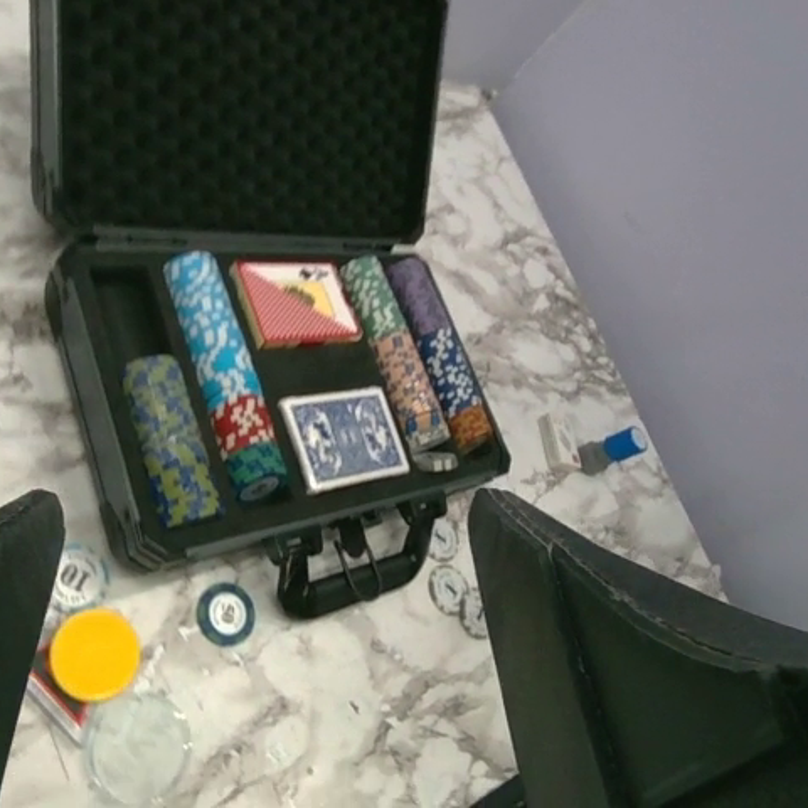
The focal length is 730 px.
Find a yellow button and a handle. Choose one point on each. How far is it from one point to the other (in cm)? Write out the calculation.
Yellow button: pixel (96, 640), depth ≈ 40.5 cm
Handle: pixel (310, 598), depth ≈ 48.2 cm
Gap in the image plane ≈ 12.0 cm
Depth gap = 48.2 − 40.5 = 7.7 cm
Total distance = √(gap in the image plane² + depth gap²) = √(12.0² + 7.7²) = 14.3 cm
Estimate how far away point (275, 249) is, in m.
0.552
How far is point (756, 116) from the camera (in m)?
0.755
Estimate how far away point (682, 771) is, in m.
0.070
